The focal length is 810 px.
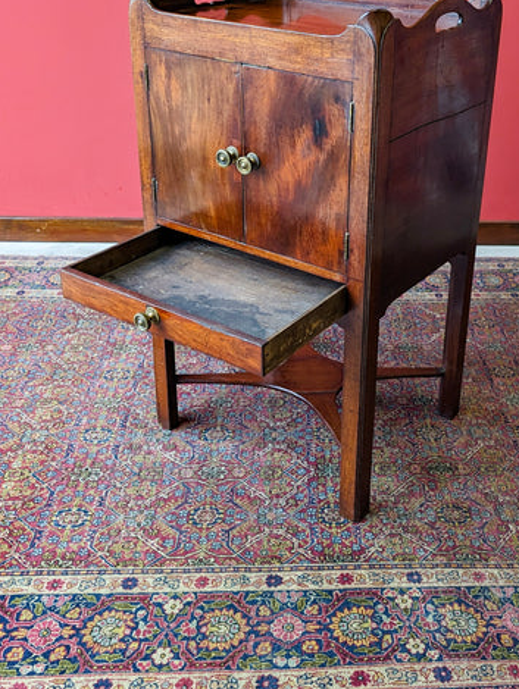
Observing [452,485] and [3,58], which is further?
[3,58]

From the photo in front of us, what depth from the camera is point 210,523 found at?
1839 mm

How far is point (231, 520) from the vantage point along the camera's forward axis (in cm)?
184

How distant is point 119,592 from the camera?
168 cm

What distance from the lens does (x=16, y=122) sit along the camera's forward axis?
9.71ft

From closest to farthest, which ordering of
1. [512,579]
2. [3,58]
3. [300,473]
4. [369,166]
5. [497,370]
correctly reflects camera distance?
[369,166], [512,579], [300,473], [497,370], [3,58]

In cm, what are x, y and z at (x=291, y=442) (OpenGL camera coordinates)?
(8, -24, -208)

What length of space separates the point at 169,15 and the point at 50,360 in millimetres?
1196

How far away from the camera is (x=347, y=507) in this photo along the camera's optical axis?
5.96 ft

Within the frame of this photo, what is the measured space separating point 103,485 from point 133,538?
20 cm

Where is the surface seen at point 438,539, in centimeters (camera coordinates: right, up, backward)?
(38, -41, -176)

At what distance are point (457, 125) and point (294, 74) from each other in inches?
16.2

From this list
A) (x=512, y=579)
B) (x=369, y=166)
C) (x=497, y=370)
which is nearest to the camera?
(x=369, y=166)

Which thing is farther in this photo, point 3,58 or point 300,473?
point 3,58

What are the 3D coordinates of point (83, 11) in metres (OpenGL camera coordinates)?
(-0.61, 1.15, -2.76)

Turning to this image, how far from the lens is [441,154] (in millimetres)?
1625

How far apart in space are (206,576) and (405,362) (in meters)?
0.95

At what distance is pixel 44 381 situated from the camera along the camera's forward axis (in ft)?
7.66

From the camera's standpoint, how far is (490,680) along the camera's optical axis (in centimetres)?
148

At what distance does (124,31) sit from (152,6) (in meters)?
1.28

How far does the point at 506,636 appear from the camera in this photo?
1548 mm

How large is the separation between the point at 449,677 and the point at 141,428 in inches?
39.0
